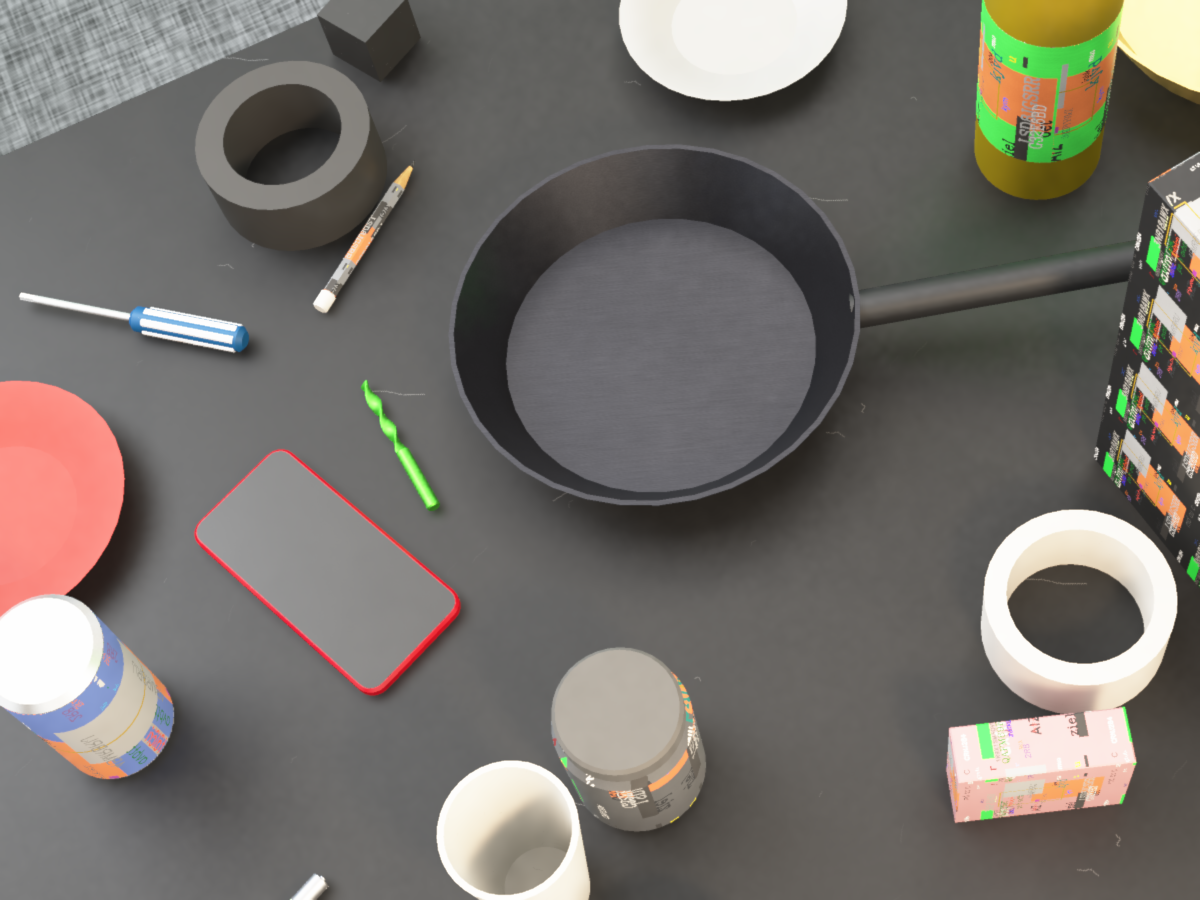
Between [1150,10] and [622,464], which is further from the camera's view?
[1150,10]

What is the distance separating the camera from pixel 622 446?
3.872 ft

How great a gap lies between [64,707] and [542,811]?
0.821 feet

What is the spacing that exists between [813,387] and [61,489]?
456 millimetres

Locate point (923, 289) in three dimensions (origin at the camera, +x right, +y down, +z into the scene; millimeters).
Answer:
(184, -91, 1145)

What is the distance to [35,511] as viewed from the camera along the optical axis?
47.79 inches

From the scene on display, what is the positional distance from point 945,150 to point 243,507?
1.574 feet

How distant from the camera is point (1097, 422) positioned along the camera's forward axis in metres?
1.15

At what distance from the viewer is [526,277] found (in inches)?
48.51

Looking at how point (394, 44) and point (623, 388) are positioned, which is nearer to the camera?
point (623, 388)

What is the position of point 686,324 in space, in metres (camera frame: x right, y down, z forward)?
(0.052, -0.075, 1.210)

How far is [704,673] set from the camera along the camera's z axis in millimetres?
1116

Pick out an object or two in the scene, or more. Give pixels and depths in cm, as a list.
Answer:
- phone (328, 571): 116.5 cm

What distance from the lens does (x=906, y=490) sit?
1.15 metres

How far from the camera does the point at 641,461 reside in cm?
117.4

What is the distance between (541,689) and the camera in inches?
44.30

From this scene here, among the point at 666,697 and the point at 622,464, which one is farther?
the point at 622,464

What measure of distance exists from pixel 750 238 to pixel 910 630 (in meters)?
0.27
